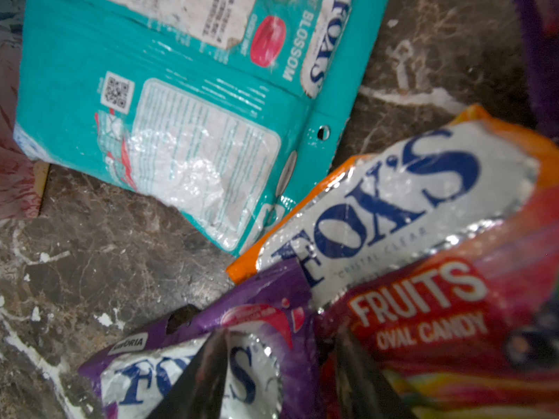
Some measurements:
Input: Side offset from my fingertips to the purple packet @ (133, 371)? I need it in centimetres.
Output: 6.9 cm left to line up with the purple packet @ (133, 371).
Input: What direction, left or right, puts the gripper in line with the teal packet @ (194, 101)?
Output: left
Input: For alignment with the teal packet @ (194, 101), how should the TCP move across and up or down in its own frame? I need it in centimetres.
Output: The sideways and vertical offset from the gripper's axis to the teal packet @ (194, 101) is 3.5 cm left and 8.2 cm up.
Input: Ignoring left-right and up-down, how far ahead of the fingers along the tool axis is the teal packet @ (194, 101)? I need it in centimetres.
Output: Around 3.7 cm to go.
